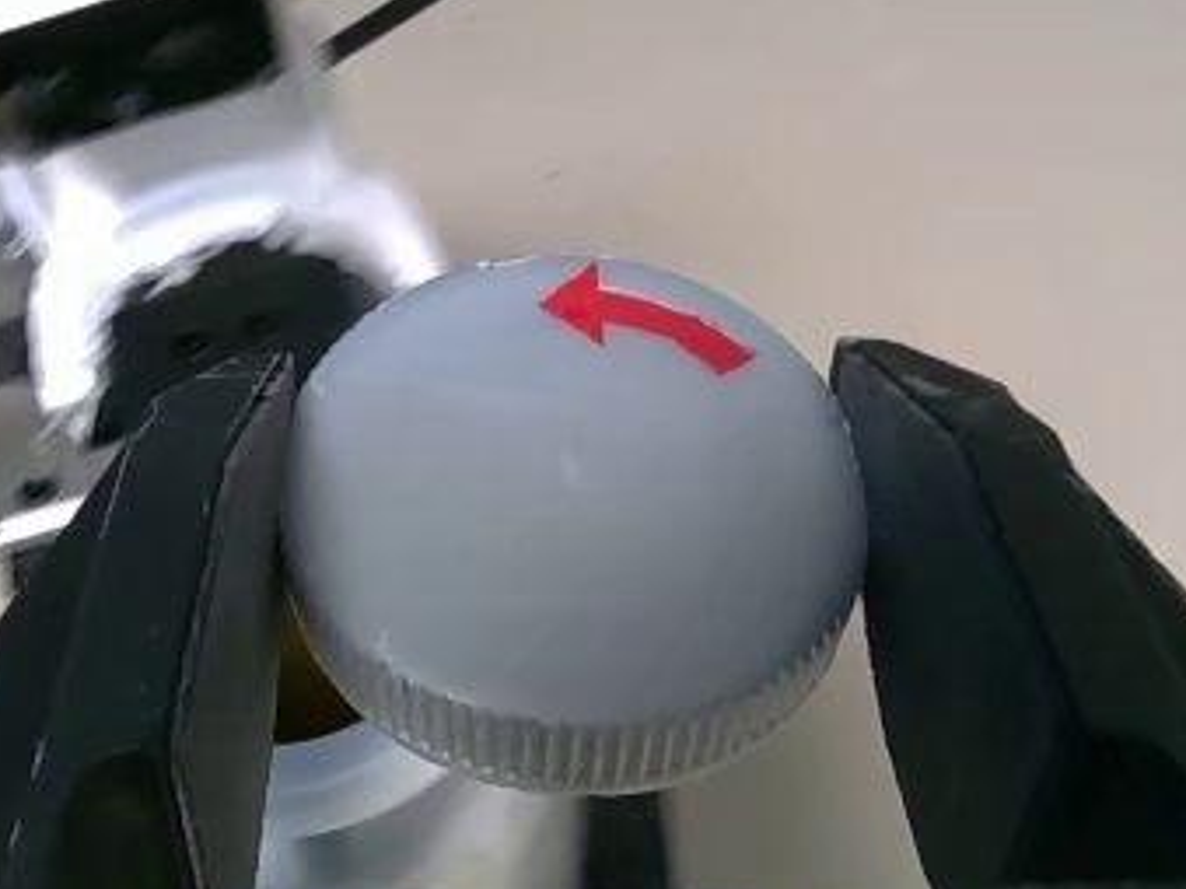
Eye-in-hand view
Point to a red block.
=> I don't see any red block in this image.
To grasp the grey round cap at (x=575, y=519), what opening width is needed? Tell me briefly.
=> To fit around the grey round cap at (x=575, y=519), the fingers should spread 4.7cm.
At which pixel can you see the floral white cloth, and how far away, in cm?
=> The camera can't see the floral white cloth from here.
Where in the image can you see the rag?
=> This image doesn't seem to have a rag in it.
